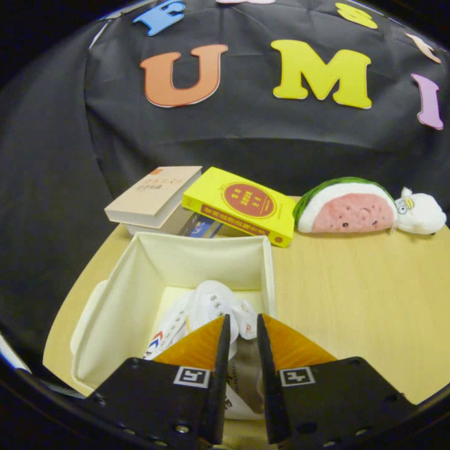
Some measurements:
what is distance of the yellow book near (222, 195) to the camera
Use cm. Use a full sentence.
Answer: The depth of the yellow book near (222, 195) is 46.3 centimetres.
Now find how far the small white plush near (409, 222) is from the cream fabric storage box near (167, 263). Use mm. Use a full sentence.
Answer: Between the cream fabric storage box near (167, 263) and the small white plush near (409, 222), the distance is 621 millimetres.
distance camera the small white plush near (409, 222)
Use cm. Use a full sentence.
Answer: The z-distance from the camera to the small white plush near (409, 222) is 45.4 centimetres.
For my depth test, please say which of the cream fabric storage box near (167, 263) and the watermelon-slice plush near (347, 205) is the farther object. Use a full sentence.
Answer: When the cream fabric storage box near (167, 263) and the watermelon-slice plush near (347, 205) are compared by camera distance, the farther is the watermelon-slice plush.
